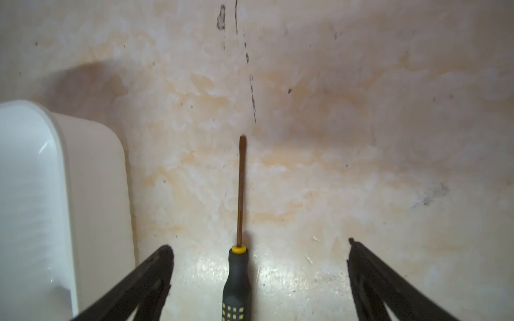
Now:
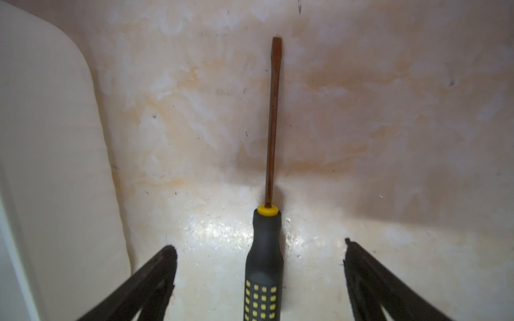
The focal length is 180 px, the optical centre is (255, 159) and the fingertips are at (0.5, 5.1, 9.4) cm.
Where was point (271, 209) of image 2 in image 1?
[241, 248]
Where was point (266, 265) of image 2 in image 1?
[236, 290]
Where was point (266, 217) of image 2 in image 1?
[237, 254]
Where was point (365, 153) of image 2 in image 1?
[302, 208]
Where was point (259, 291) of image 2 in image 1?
[231, 311]
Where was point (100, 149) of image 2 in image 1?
[125, 205]
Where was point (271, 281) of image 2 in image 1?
[239, 302]
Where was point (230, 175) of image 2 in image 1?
[214, 223]
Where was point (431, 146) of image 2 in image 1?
[341, 204]
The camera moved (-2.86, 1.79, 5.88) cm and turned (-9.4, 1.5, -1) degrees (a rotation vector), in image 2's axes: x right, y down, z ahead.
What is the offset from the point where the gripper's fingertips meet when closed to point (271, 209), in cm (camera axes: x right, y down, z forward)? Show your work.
Match in image 1: (241, 248)
Lens distortion: small
Corrected for the turn = (241, 248) rotated by (9.4, -1.5, 1) degrees = (236, 214)
Shift in x = 236 - 271 = -35 px
Pixels from centre = 236 - 255 = -19 px
Depth = (focal length * move right - pixels from centre * move ahead) / shift = (180 * (-2.86) - (-19) * 5.88) / (-35) = (-514.8 - (-111.72)) / (-35) = -403.08 / (-35) = 11.5 cm
Right of the camera: about 1.0 cm
Down from the camera: about 3.0 cm
From the fingertips = (right, down, depth) - fingertips = (1.0, 3.0, 11.5) - (0.5, 5.1, 9.4) = (0.5, -2.1, 2.1) cm
Between the fingers? no
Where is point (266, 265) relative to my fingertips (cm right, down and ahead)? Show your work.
Match in image 1: (236, 290)
Lens distortion: small
Corrected for the turn = (236, 290) rotated by (9.4, -1.5, 1) degrees = (231, 249)
Shift in x = 231 - 266 = -35 px
Pixels from centre = 231 - 255 = -24 px
Depth = (focal length * move right - pixels from centre * move ahead) / shift = (180 * (-2.86) - (-24) * 5.88) / (-35) = (-514.8 - (-141.12)) / (-35) = -373.68 / (-35) = 10.7 cm
Right of the camera: about 0.6 cm
Down from the camera: about 5.9 cm
From the fingertips = (right, down, depth) - fingertips = (0.6, 5.9, 10.7) - (0.5, 5.1, 9.4) = (0.1, 0.8, 1.3) cm
Between the fingers? maybe
